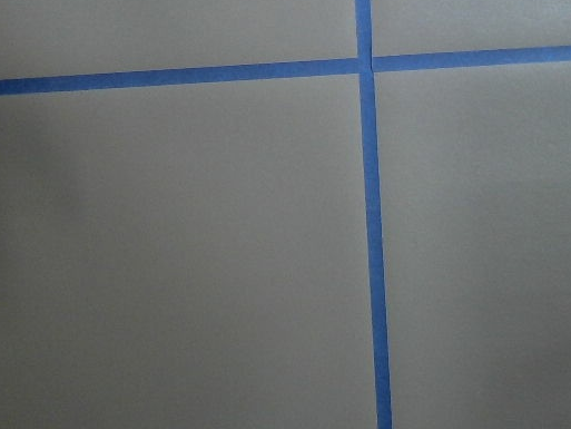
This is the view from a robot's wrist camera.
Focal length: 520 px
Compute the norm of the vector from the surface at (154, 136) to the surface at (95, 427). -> 19.9 centimeters
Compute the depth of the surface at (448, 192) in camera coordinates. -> 33.8 centimeters
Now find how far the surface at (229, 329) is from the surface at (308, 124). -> 14.5 centimeters
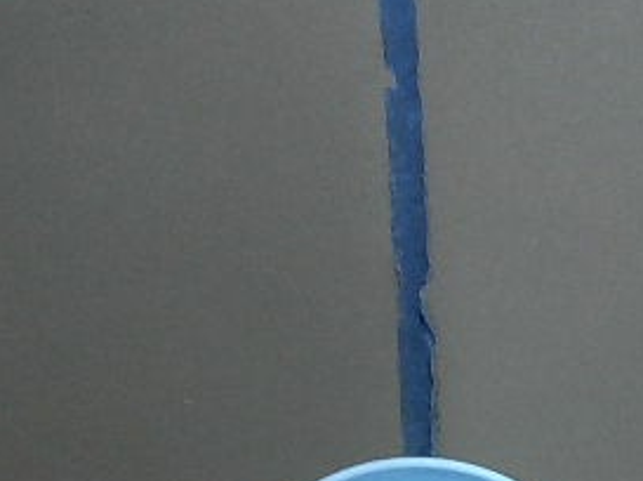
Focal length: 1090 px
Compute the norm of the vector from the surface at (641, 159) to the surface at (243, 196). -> 10.5 centimeters
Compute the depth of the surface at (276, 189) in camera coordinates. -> 28.8 centimeters
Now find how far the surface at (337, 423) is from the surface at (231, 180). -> 6.9 centimeters
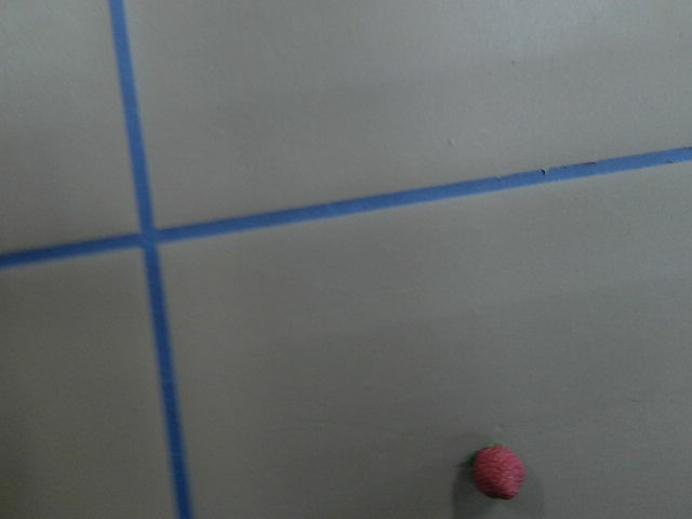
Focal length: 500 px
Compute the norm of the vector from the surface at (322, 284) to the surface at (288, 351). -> 4.8 centimeters
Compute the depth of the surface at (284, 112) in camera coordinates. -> 33.4 centimeters
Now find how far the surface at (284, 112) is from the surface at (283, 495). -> 24.8 centimeters
